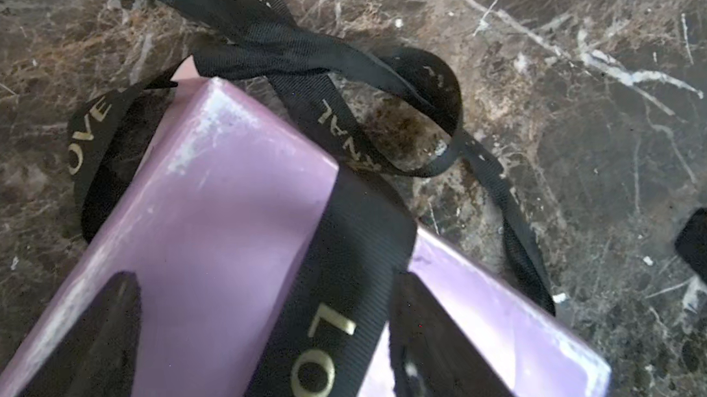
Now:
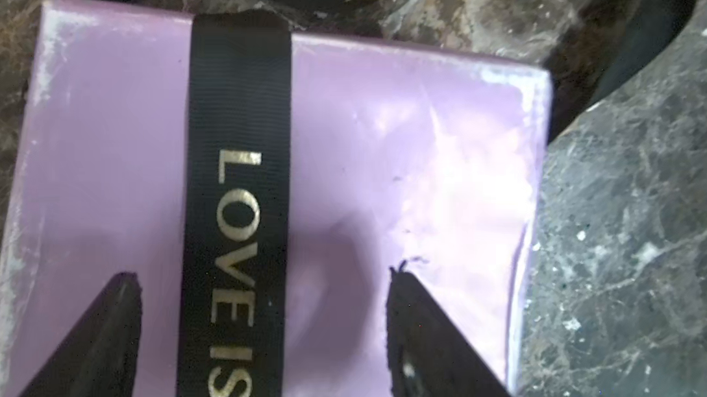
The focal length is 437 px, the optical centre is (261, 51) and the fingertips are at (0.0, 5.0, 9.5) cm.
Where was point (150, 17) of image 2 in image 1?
[303, 145]
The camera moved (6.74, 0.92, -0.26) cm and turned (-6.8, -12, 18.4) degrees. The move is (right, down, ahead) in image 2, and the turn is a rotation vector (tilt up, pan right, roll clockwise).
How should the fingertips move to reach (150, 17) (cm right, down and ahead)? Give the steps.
In image 1: (303, 145)
Lens distortion: small
Corrected for the turn = (303, 145) rotated by (6.8, 12, -18.4) degrees = (416, 62)
Parallax in x = 416 - 150 = 266 px
Pixels from centre = 416 - 261 = 155 px
Depth = (focal length * move right - pixels from centre * move ahead) / parallax = (437 * 6.74 - 155 * (-0.26)) / 266 = (2945.38 - (-40.3)) / 266 = 2985.68 / 266 = 11.2 cm
Right of the camera = (x - centre x) * depth / focal length = (150 - 261) * 11.2 / 437 = -2.8 cm
Down from the camera = (y - centre y) * depth / focal length = (17 - 51) * 11.2 / 437 = -0.9 cm
From the fingertips = (right, down, depth) - fingertips = (-2.8, -0.9, 11.2) - (0.0, 5.0, 9.5) = (-2.8, -5.9, 1.7) cm
If I closed now, would that point be between the fingertips? no
